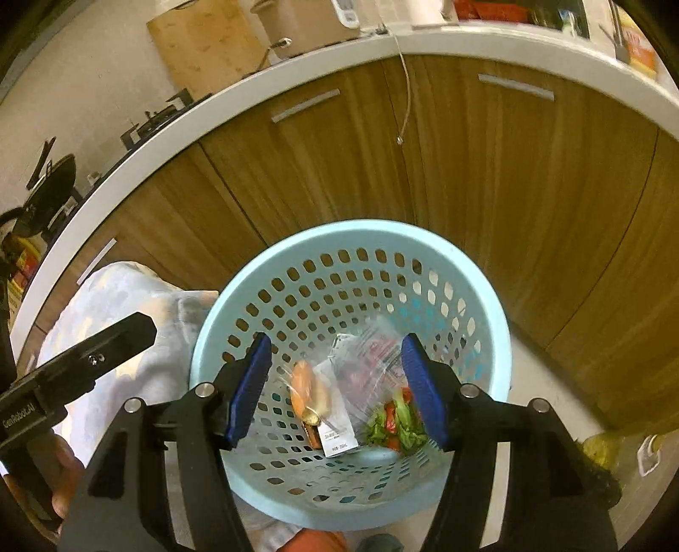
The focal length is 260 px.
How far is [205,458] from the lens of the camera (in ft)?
0.157

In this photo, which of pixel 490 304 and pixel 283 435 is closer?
pixel 490 304

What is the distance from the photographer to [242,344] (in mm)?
270

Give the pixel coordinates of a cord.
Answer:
(409,99)

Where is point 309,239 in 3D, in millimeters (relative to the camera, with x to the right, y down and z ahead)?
(-30, -39, 273)

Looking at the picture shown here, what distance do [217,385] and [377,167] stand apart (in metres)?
0.596

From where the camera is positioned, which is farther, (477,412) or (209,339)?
(209,339)

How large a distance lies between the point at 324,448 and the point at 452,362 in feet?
0.629

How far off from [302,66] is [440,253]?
0.402m

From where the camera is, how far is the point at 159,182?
35.2 centimetres

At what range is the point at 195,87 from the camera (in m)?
0.606

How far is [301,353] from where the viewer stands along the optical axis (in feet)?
1.161

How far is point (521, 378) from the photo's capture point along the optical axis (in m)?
0.630

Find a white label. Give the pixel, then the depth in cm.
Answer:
[338, 437], 28.2 cm

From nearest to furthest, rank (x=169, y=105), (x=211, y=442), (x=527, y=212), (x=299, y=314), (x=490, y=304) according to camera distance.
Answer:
(x=211, y=442)
(x=490, y=304)
(x=299, y=314)
(x=527, y=212)
(x=169, y=105)

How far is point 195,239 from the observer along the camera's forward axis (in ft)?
1.493

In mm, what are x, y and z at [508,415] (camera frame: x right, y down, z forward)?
(56, 46, 63)

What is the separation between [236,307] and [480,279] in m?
0.235

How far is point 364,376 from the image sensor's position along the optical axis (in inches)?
12.47
